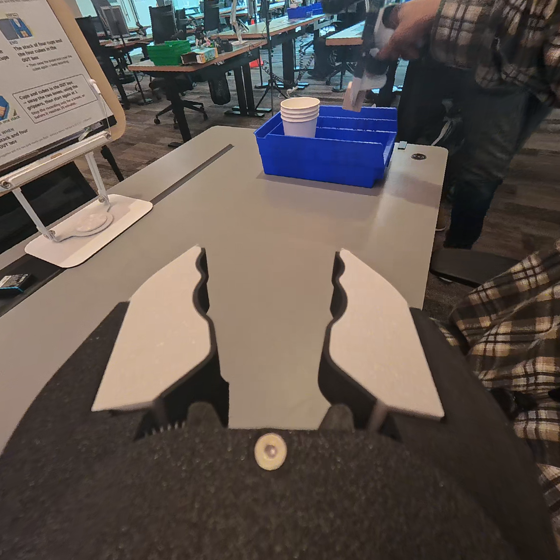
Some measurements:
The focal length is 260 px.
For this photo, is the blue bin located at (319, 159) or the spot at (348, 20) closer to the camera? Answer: It's the blue bin located at (319, 159).
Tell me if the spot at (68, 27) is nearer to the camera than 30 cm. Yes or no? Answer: no
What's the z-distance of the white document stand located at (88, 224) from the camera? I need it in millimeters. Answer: Its depth is about 548 mm.
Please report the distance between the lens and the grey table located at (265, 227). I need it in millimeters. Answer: Maybe 516 mm.
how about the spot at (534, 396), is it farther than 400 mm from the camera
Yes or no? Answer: no
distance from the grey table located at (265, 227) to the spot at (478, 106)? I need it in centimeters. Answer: Around 93.4 cm.
